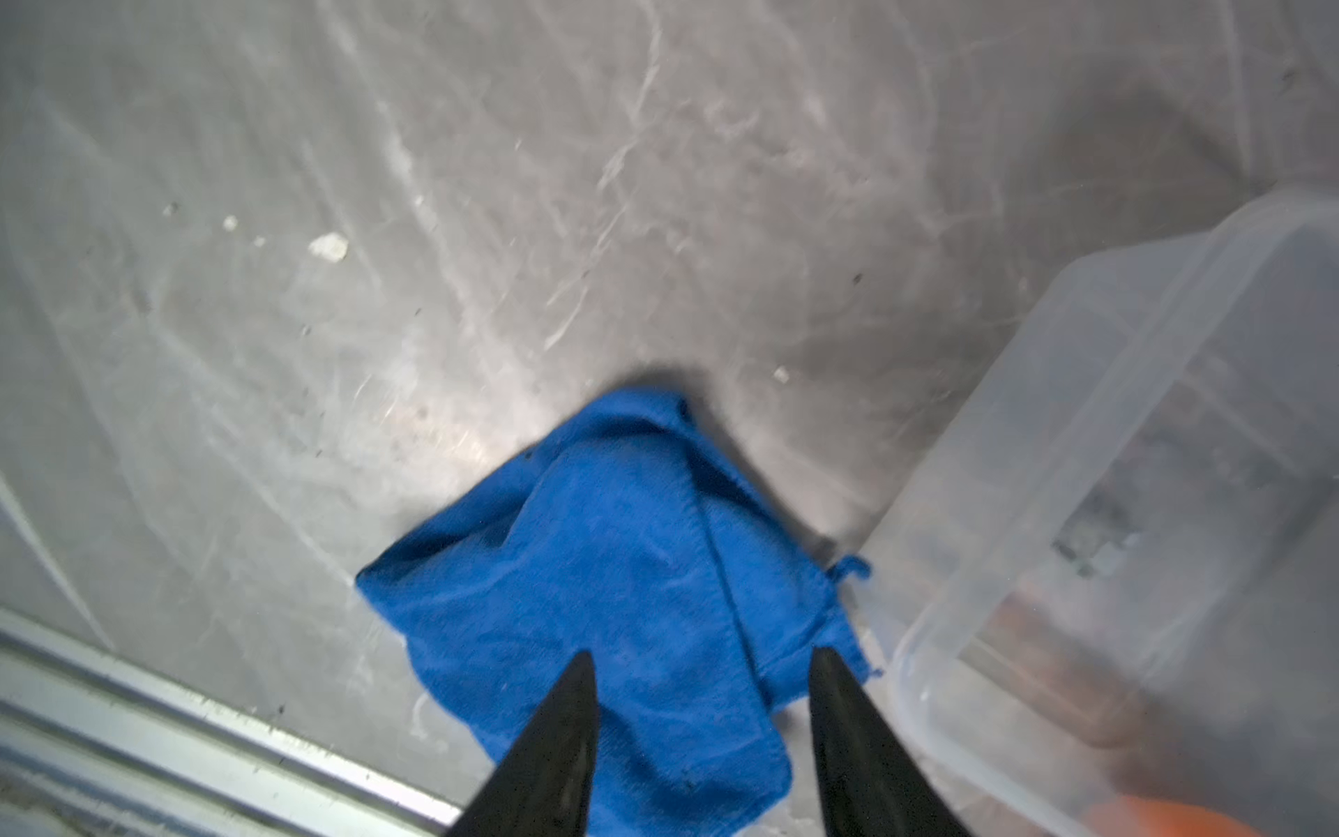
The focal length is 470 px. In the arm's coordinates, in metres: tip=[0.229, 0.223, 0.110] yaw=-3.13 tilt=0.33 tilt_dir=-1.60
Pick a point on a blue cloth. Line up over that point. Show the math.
Blue cloth: at (615, 579)
Spot straight below the gripper: (685, 527)
Offset right in the image: about -0.027 m
Offset up in the image: about -0.023 m
Image right, in the arm's axes = (cos(yaw), sin(yaw)) = (cos(-3.13), sin(-3.13)) = (-1.000, -0.012)
Image up, in the arm's axes = (-sin(yaw), cos(yaw)) = (0.012, -1.000)
Move = offset right * image right + offset up * image up = -0.027 * (-1.000, -0.012) + (-0.023) * (0.012, -1.000) = (0.027, 0.023) m
New position = tip + move = (0.229, 0.223) + (0.027, 0.023) = (0.256, 0.246) m
Length of the move = sqrt(0.027^2 + 0.023^2) = 0.035 m
Lined up already (within 0.02 m)? 0.035 >= 0.02, so no
